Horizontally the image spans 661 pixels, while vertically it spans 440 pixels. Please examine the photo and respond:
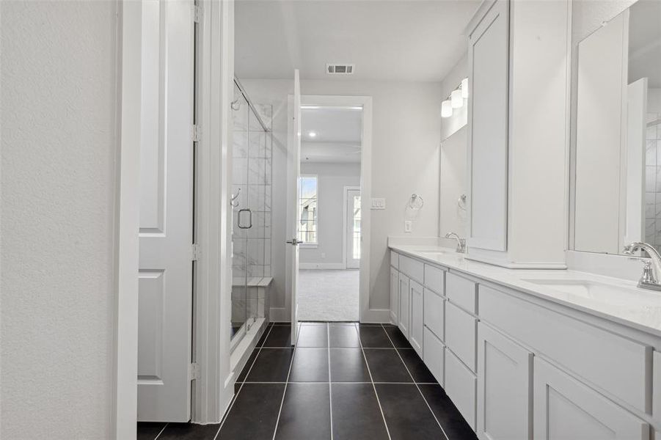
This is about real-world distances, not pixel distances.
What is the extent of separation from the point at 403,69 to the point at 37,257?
3.25m

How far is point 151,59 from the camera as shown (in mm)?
1543

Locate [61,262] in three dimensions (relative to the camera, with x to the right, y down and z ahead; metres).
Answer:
(-0.49, 0.08, 0.58)

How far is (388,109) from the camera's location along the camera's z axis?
133 inches

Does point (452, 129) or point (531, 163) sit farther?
point (452, 129)

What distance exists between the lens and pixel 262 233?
3252 millimetres

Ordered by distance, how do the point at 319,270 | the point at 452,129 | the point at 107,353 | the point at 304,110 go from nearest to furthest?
the point at 107,353
the point at 452,129
the point at 304,110
the point at 319,270

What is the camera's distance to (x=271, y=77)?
11.0 feet

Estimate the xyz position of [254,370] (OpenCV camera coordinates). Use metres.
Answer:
(-0.53, 1.06, 2.22)

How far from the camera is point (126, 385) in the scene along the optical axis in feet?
2.47

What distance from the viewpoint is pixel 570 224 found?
5.24 feet

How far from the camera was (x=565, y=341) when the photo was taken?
3.06 ft

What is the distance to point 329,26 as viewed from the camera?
2475 mm

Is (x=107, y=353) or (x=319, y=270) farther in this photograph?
(x=319, y=270)

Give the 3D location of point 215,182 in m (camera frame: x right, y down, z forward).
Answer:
(-0.59, -0.19, 1.61)

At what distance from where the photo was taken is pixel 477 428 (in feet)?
4.68

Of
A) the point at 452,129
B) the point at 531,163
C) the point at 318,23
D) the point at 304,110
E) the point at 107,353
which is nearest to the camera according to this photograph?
the point at 107,353

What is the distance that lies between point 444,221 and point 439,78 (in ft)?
4.92

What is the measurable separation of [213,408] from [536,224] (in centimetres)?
189

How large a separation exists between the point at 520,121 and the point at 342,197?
630cm

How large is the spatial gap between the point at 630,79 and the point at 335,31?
197 cm

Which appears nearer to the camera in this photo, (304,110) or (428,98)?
(428,98)

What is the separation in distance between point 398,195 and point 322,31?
1704 millimetres
